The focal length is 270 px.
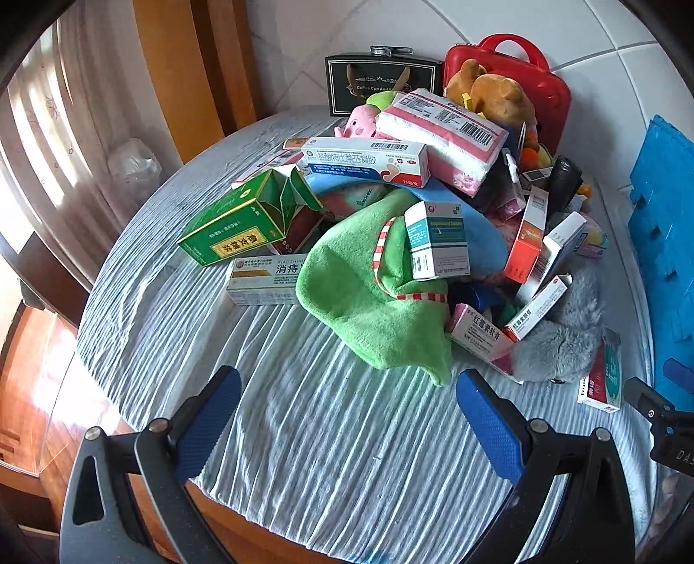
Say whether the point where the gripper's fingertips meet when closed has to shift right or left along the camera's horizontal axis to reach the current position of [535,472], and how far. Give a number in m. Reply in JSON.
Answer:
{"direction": "right", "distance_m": 0.051}

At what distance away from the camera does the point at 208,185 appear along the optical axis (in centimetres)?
42.0

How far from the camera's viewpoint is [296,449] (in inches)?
7.20

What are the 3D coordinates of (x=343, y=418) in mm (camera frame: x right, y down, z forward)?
(-3, 99, 196)

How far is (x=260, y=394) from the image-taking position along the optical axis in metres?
0.21

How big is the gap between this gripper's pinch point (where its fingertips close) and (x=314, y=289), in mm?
85

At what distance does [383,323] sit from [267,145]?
50.1 centimetres

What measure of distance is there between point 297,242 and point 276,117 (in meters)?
0.57

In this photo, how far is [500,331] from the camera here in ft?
0.62

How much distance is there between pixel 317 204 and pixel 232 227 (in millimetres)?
86

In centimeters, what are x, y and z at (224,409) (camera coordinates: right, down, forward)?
(-4.8, 4.6, 9.0)

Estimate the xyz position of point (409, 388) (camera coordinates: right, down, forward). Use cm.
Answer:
(5.2, 7.8, 20.6)

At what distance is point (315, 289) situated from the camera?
20.2 cm

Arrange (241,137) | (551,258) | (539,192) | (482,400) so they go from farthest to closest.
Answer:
1. (241,137)
2. (539,192)
3. (551,258)
4. (482,400)

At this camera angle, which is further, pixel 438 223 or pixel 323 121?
pixel 323 121

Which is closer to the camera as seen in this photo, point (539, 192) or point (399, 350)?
point (399, 350)

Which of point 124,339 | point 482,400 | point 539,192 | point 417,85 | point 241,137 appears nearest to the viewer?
point 482,400

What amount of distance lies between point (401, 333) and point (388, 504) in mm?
135

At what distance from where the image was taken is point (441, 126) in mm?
191

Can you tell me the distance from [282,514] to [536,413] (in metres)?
0.23

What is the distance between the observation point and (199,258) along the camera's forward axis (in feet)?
0.92

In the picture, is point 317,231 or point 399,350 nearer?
point 399,350

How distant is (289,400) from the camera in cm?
20.7

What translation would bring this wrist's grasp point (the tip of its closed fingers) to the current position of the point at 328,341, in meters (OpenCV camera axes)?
(-0.016, 0.008, 0.105)

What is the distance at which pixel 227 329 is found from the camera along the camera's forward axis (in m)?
0.25

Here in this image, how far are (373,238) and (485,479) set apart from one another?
0.22 m

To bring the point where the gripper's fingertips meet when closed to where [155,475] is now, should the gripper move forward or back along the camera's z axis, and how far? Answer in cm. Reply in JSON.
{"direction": "back", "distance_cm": 8.7}
